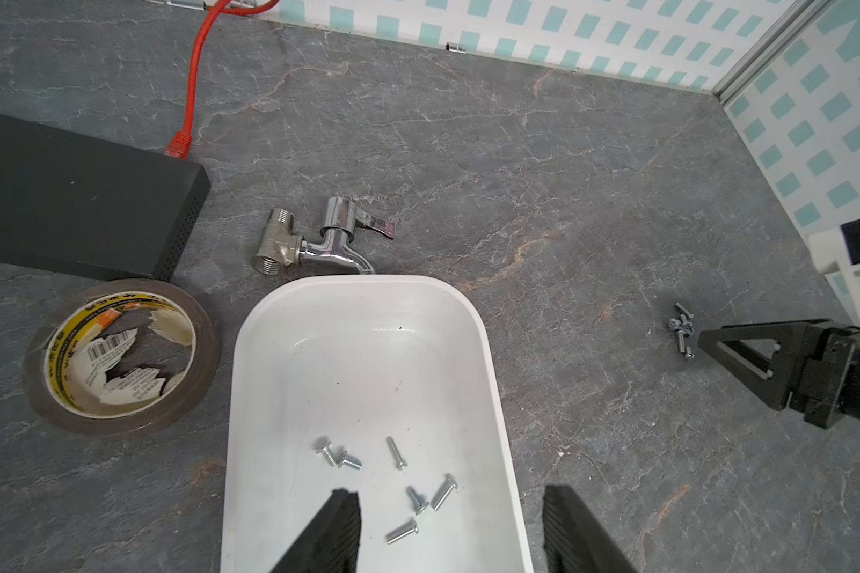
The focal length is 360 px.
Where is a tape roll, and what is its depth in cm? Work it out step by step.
Position in the image: (67, 406)
Edges: (121, 280), (121, 438)
Size in the image = 438 − 280 = 158 px
Physical size ≈ 10.0 cm
Depth = focal length × physical size / size in the image = 360 × 10.0 / 158 = 22.8 cm
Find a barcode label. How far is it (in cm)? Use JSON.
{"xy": [100, 349], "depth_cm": 24.1}
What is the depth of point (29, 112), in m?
0.296
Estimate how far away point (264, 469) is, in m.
0.238
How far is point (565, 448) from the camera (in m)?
0.314
